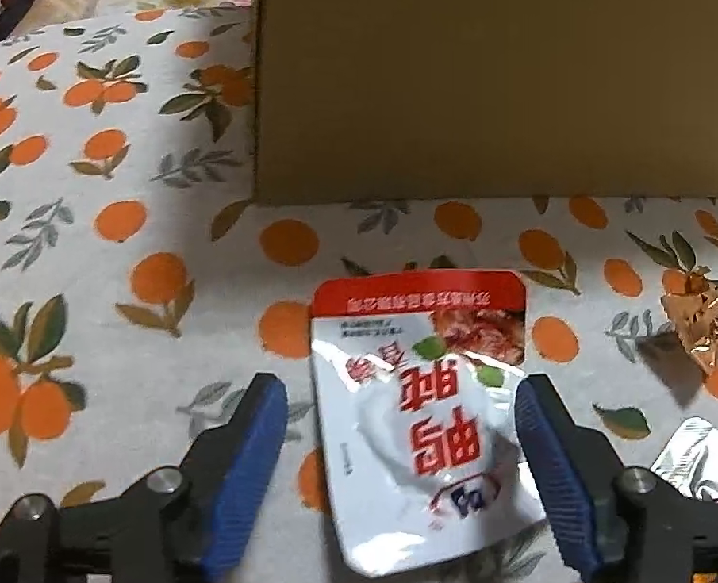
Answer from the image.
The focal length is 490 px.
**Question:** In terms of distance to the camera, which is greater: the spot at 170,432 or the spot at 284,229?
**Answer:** spot at 284,229

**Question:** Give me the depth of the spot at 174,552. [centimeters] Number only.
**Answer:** 6.6

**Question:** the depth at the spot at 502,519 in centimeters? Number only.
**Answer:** 11.6

